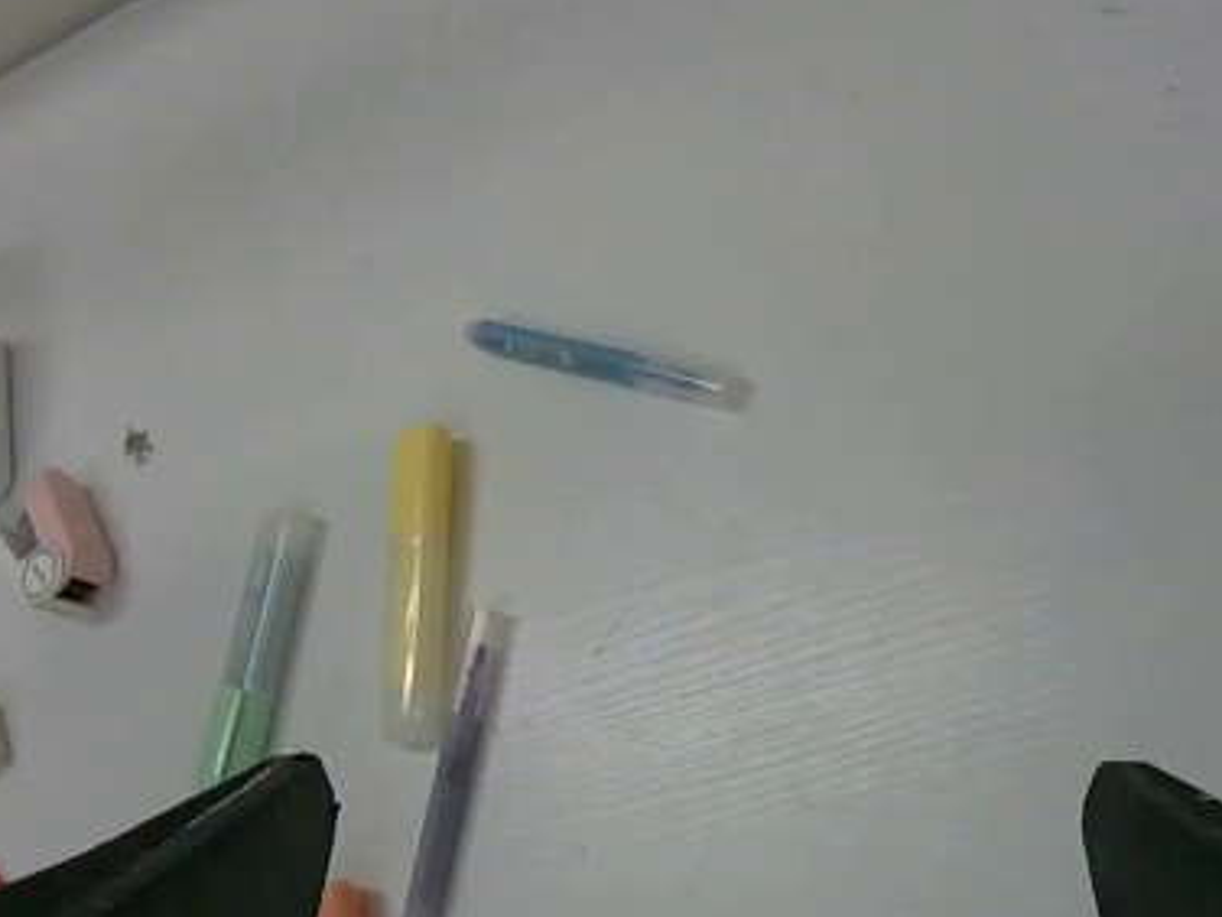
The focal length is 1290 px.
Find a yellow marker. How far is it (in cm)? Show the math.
Position in the image: (420, 499)
Endpoints: (411, 746), (425, 427)
Size in pixels = √((425 - 411)² + (746 - 427)²) = 319 px
Actual size ≈ 11.6 cm
Distance from the camera = focal length · actual size / size in pixels = 1290 · 11.6 / 319 = 46.9 cm
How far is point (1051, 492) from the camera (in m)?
0.378
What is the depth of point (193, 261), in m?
0.585
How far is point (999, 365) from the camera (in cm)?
39.5
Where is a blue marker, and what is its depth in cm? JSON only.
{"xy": [511, 343], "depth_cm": 47.7}
